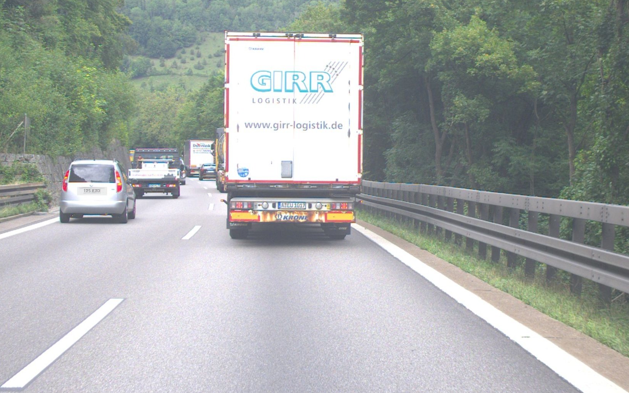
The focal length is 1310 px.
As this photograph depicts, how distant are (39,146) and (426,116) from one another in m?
28.7

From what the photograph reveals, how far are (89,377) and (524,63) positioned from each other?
35.1 m

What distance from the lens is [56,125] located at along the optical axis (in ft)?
144

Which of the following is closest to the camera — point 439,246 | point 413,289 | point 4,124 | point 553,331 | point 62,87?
point 553,331

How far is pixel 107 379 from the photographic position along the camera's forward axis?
9.16 m

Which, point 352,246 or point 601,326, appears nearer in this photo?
point 601,326

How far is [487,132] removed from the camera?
49228 mm

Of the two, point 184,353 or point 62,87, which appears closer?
point 184,353

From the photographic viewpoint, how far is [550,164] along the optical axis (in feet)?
142

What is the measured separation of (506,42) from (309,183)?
21.4 m

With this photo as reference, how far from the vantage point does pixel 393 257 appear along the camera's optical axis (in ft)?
70.9

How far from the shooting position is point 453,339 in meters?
11.5

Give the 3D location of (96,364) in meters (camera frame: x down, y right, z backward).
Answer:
(1.25, -1.63, -9.84)

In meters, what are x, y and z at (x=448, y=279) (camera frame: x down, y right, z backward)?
(1.10, 1.79, -17.57)

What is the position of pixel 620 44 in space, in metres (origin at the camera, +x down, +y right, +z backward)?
(-3.33, 6.74, -29.01)

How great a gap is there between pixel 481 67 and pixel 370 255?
21.5 meters

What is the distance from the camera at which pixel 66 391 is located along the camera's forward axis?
28.5ft

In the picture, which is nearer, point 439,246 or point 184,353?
point 184,353

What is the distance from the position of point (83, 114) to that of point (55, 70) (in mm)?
2994

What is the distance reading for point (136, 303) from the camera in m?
14.2

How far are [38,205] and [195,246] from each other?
14.8m

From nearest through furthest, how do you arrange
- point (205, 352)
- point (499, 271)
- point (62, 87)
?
point (205, 352)
point (499, 271)
point (62, 87)

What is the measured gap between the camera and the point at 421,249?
23.8 meters
